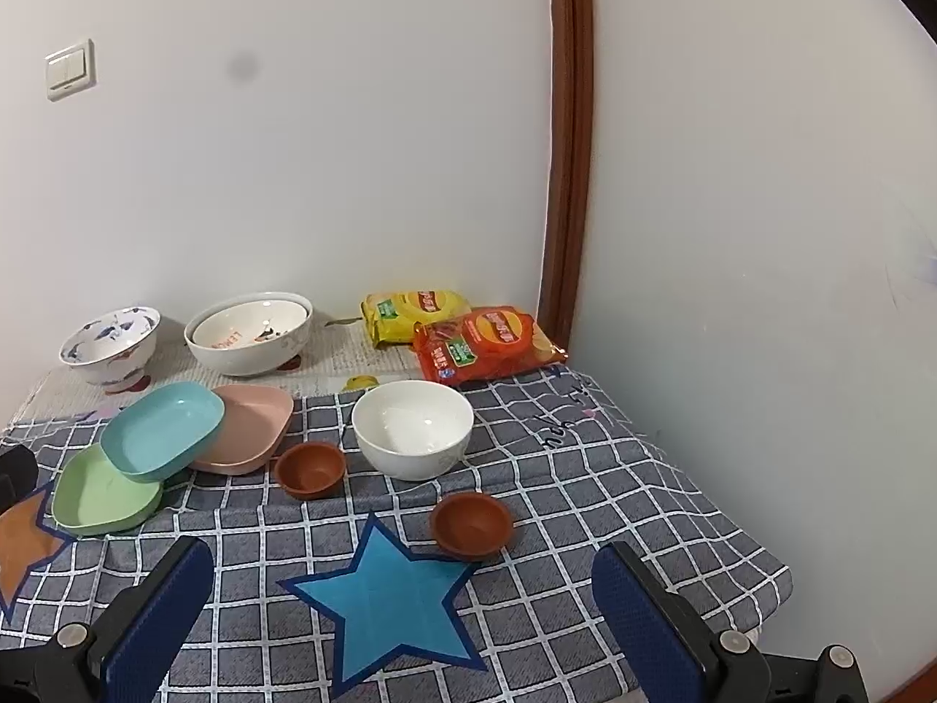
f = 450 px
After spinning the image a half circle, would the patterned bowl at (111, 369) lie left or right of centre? right
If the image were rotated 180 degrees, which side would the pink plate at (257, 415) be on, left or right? right
